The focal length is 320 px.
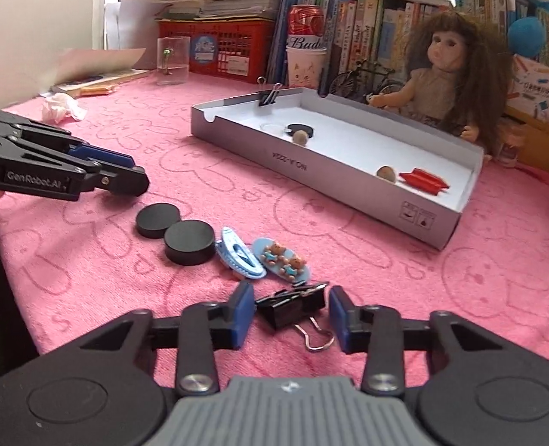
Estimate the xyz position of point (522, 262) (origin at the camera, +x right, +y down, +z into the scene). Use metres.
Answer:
(0.217, 0.037, 0.218)

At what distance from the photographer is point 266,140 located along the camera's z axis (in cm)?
29.1

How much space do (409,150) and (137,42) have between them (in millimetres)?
783

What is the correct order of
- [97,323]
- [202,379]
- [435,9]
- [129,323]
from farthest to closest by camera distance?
[435,9] → [97,323] → [129,323] → [202,379]

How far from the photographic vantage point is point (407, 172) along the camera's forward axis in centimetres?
33.7

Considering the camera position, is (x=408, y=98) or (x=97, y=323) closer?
(x=97, y=323)

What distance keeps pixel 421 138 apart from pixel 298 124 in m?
0.173

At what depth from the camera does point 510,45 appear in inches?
14.82

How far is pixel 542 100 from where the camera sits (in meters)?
0.369

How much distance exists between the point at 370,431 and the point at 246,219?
0.200 m

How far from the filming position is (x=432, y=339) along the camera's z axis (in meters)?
0.079

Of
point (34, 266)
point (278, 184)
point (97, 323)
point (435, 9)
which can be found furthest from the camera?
point (435, 9)

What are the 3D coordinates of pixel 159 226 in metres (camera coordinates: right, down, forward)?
(-0.079, 0.002, 0.210)

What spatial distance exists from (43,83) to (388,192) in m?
0.793

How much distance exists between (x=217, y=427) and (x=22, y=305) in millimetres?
177

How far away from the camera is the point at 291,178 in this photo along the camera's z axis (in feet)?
0.954

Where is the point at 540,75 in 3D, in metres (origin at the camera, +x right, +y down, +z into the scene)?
(0.443, -0.246, 0.355)

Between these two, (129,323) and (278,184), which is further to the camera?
(278,184)

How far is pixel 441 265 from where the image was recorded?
8.33 inches

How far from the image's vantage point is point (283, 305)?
152mm

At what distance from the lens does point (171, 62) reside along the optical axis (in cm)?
58.1

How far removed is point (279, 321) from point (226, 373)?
3.7cm

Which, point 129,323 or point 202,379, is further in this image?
point 129,323
